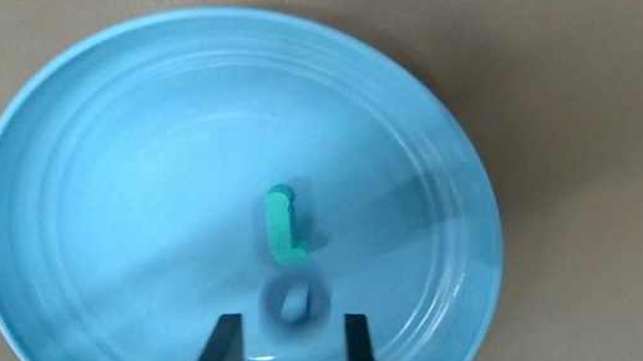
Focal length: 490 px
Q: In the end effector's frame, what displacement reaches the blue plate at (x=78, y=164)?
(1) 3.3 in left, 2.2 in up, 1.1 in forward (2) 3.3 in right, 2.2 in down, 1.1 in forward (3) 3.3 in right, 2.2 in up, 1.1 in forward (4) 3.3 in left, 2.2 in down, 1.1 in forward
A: 1
